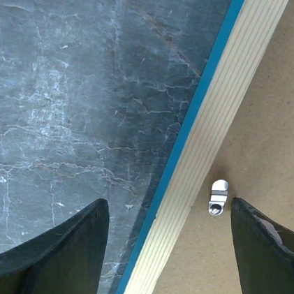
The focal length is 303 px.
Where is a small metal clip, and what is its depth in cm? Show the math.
Pixel: (217, 197)
Opposite edges: (215, 215), (222, 179)
Size in the image = sqrt((222 - 215)**2 + (215 - 179)**2) = 37 px
Physical size ~ 1.9 cm
Depth = focal length * physical size / size in the image = 303 * 1.9 / 37 = 15.6 cm
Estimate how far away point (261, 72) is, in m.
0.129
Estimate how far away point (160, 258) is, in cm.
16.1
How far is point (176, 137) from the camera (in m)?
0.144
